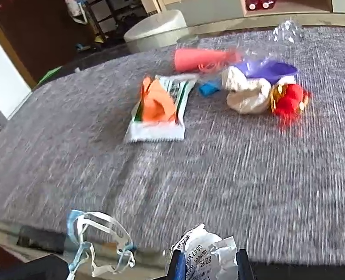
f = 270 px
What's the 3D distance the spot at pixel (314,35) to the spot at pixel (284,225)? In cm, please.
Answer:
~33.6 centimetres.
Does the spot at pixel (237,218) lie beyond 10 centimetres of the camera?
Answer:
Yes.
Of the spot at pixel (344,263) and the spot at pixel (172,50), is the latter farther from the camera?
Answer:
Yes.
